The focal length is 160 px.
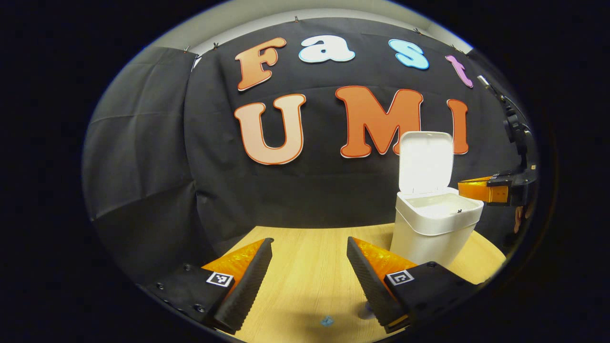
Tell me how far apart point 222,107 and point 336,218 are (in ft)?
2.776

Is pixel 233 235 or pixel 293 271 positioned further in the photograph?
pixel 233 235

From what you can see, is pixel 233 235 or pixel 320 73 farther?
pixel 233 235

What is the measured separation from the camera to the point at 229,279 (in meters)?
0.063

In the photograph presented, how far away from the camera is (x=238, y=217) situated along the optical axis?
0.761 m

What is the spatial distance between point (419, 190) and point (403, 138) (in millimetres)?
207

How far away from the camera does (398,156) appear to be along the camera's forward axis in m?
0.549

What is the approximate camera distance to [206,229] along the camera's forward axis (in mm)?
649

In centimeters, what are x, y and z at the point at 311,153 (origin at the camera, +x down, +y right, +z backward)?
(-9.7, 2.7, -62.2)

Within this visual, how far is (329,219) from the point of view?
68.3cm

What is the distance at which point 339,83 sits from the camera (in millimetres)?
505

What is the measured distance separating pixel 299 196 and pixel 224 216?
453 mm

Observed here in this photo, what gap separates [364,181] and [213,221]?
2.599 feet

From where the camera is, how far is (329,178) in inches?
25.06

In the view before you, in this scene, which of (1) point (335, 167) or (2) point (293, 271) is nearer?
(2) point (293, 271)

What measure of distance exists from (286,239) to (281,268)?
20.5 centimetres

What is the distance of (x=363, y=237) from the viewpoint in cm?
58.6

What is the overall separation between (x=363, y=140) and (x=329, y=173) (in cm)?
20.9

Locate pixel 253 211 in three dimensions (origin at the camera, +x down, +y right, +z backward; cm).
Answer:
(22.2, -27.5, -75.2)

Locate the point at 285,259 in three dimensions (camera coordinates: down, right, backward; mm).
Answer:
(375, -76, -504)

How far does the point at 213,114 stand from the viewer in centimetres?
62.8
